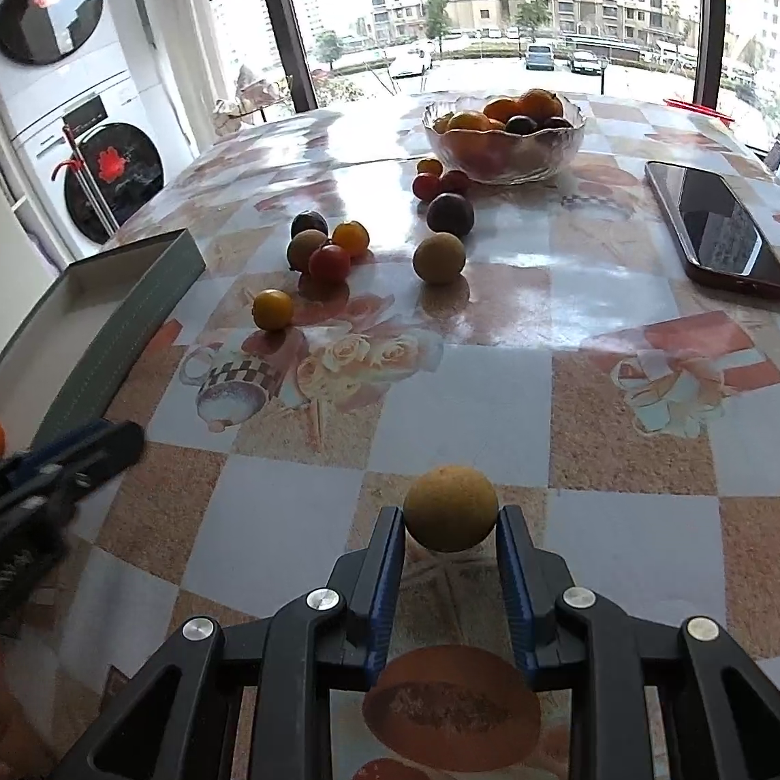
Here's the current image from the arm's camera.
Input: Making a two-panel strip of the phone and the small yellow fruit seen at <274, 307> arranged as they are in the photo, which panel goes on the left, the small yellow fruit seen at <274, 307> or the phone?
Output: The small yellow fruit.
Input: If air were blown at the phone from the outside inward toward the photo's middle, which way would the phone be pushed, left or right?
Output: Left.
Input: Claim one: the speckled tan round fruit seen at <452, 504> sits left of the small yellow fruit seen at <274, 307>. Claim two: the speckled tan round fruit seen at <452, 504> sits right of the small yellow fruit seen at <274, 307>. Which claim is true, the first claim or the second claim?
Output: The second claim.
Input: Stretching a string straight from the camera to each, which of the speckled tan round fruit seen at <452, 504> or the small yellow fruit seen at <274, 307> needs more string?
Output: The small yellow fruit.
